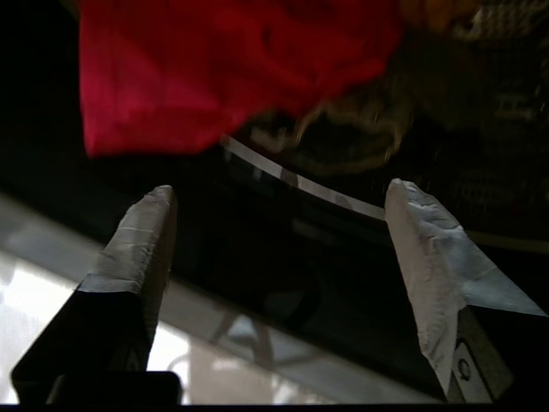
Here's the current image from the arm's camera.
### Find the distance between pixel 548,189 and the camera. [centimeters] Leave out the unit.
24.3

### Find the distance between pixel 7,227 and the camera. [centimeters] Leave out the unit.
19.2

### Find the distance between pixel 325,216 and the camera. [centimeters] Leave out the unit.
23.8

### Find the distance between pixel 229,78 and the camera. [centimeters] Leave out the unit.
21.8

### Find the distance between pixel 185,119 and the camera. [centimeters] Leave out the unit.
20.3

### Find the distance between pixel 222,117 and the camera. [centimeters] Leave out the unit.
21.4

